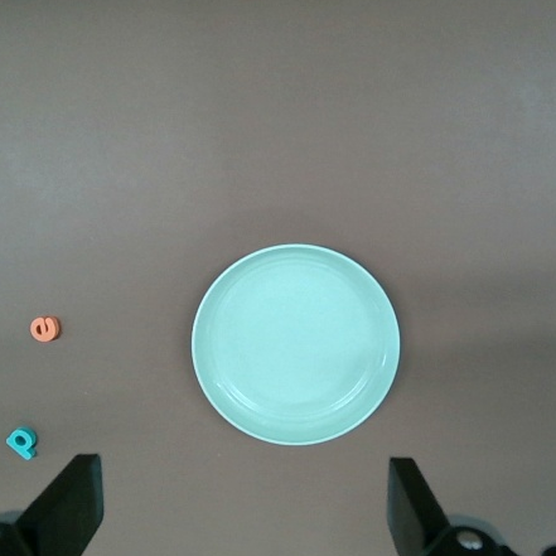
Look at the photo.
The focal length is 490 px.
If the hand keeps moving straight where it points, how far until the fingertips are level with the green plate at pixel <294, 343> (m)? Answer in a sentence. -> The along-axis distance from the fingertips to the green plate at pixel <294, 343> works out to 0.323 meters.
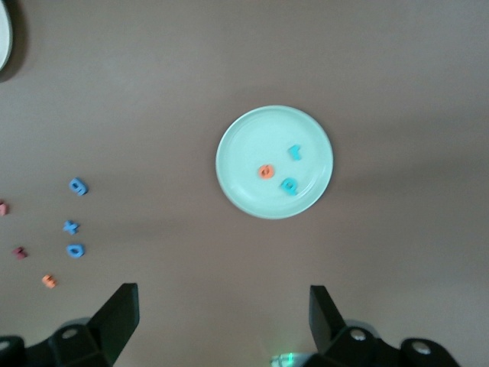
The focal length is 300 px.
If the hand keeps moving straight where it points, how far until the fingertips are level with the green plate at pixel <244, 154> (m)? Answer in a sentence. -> The along-axis distance from the fingertips to the green plate at pixel <244, 154> works out to 0.376 meters.
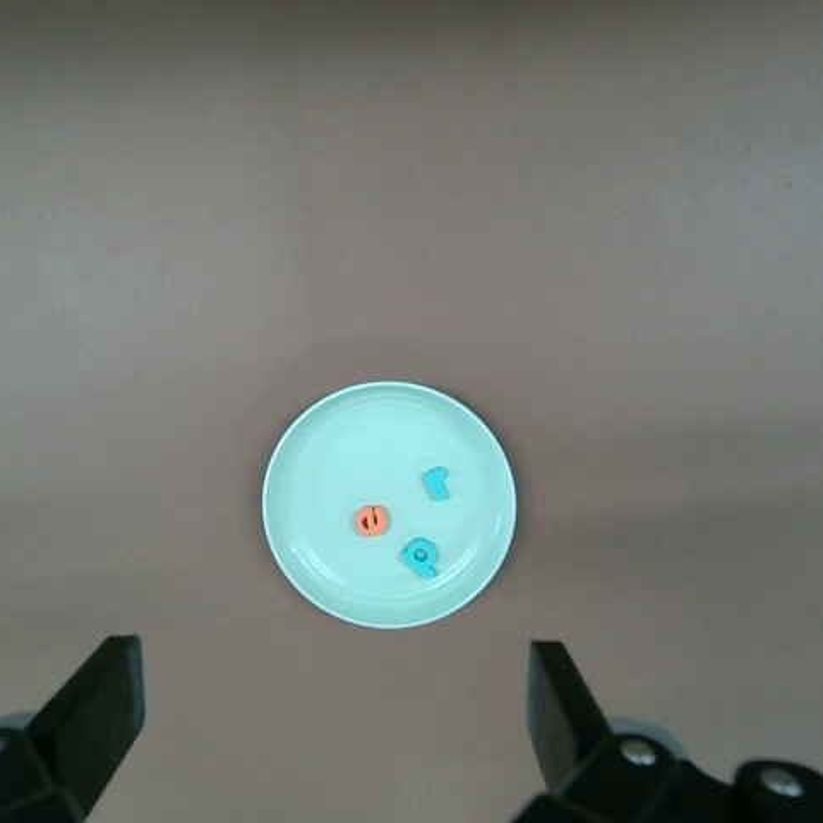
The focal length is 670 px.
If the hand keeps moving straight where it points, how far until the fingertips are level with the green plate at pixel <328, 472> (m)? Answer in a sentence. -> The along-axis distance from the fingertips to the green plate at pixel <328, 472> works out to 0.376 meters.
